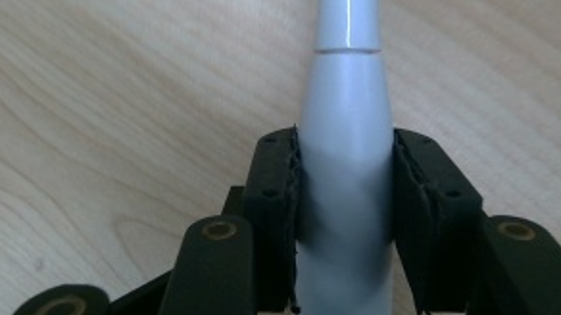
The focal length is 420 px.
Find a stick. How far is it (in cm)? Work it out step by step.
Location: (344, 98)
Edges: (298, 136), (392, 136)
Apparent span = 392 - 298 = 94 px
Physical span ≈ 2.1 cm
Depth = focal length × physical span / apparent span = 420 × 2.1 / 94 = 9.4 cm
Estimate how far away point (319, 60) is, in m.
0.09
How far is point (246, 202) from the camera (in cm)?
7.5
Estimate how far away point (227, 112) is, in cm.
12.6
